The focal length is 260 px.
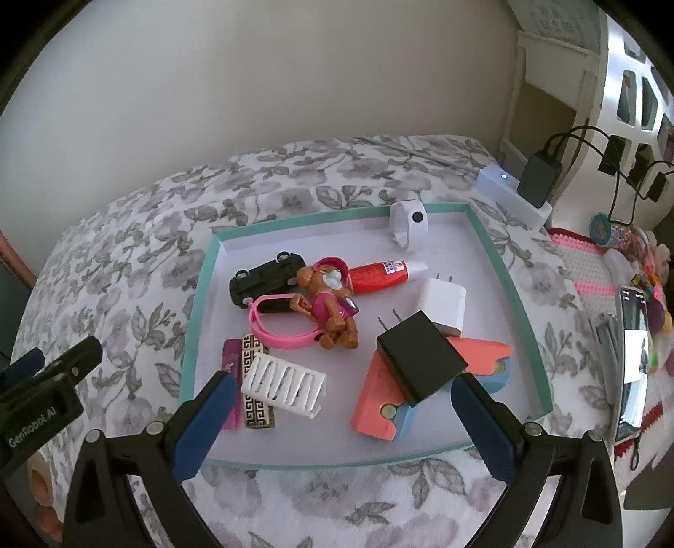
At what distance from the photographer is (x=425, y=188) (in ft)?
1.019

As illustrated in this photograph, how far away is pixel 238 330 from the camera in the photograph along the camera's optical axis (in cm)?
22.7

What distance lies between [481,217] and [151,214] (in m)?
0.541

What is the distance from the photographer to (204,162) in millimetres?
456

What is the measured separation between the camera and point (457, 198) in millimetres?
301

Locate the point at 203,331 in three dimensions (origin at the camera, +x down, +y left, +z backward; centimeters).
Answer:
(3.3, 13.0, -21.8)

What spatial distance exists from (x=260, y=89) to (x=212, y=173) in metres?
0.188

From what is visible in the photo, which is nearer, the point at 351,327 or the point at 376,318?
the point at 351,327

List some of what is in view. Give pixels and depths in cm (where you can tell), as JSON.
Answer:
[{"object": "white ribbed plastic hair clip", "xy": [284, 386], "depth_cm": 15.2}, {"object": "black square plug adapter", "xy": [419, 363], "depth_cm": 14.9}, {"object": "pink rubber watch band", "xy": [287, 333]}]

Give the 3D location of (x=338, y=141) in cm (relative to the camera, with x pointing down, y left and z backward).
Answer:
(-28.1, 0.5, -40.7)

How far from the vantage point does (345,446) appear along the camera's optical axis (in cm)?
17.0

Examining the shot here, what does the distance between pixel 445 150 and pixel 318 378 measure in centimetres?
42.6

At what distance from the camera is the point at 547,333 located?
196mm

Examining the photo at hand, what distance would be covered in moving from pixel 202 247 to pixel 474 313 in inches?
12.61

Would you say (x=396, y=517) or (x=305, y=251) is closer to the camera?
(x=396, y=517)

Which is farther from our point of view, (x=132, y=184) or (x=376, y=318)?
(x=132, y=184)

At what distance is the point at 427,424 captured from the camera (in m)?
0.172

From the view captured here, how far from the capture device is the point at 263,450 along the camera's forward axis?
0.171m
